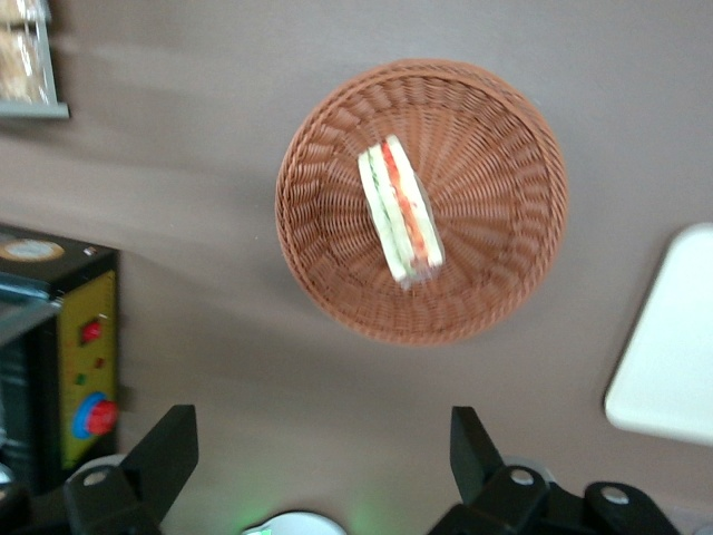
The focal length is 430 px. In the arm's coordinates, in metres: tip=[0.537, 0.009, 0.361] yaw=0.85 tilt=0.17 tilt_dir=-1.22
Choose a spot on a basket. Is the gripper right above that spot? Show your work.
Basket: at (334, 145)
Where the gripper would land: (370, 226)
Error right in the image ~ -0.038 m
Error up in the image ~ 0.088 m
Image right, in the arm's axes = (cos(yaw), sin(yaw)) = (cos(0.85), sin(0.85)) = (0.660, 0.751)
Image up, in the arm's axes = (-sin(yaw), cos(yaw)) = (-0.751, 0.660)
Move = error right * image right + error up * image up = -0.038 * (0.660, 0.751) + 0.088 * (-0.751, 0.660) = (-0.091, 0.030) m
Target = tip + move = (0.537, 0.009) + (-0.091, 0.030) = (0.446, 0.039) m
Distance to move = sqrt((-0.091)**2 + 0.030**2) = 0.096 m
Lined up (within 0.02 m)? 0.096 >= 0.02, so no
